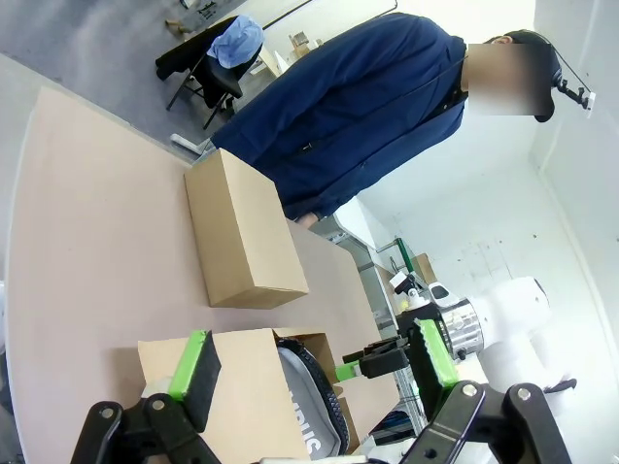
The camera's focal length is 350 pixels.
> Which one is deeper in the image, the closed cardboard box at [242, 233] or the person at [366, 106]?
The person
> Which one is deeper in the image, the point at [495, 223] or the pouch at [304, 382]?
The point at [495, 223]
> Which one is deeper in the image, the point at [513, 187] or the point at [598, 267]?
The point at [513, 187]
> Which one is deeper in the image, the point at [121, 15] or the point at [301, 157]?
The point at [121, 15]
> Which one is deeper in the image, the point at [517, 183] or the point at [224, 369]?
The point at [517, 183]
